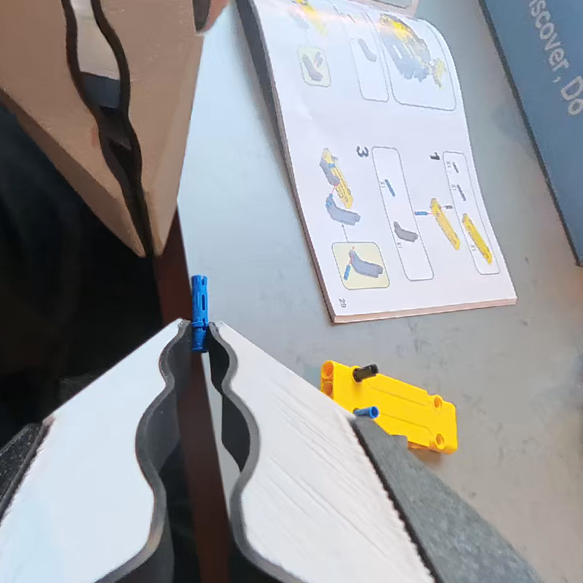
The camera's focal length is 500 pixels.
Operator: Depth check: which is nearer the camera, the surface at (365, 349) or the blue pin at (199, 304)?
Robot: It looks like the blue pin at (199, 304) is nearer.
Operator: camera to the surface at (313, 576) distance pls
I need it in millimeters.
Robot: The camera is 63 mm from the surface at (313, 576).
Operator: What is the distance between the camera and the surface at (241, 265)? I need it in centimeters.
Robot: Its depth is about 20.8 cm.
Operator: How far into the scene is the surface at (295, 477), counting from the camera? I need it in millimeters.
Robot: I'd say 81 mm.
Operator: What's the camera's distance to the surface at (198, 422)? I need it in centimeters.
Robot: 17.5 cm from the camera.
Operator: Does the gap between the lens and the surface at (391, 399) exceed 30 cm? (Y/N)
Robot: N
